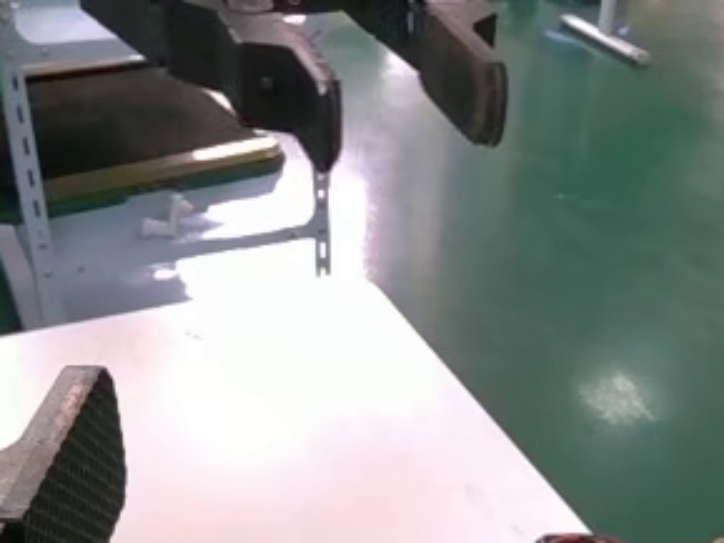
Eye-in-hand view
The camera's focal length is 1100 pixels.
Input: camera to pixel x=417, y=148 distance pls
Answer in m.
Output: It's roughly 3.127 metres from the lens.
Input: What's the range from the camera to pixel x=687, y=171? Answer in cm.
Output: It's about 301.0 centimetres away.
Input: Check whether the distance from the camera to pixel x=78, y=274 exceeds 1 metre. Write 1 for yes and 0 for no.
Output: 1
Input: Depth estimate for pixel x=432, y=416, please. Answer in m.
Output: I'd say 0.963 metres.
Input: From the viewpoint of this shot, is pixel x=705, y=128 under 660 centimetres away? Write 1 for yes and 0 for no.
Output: 1
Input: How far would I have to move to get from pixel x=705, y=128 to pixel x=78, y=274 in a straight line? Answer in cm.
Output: Just about 215.6 centimetres.
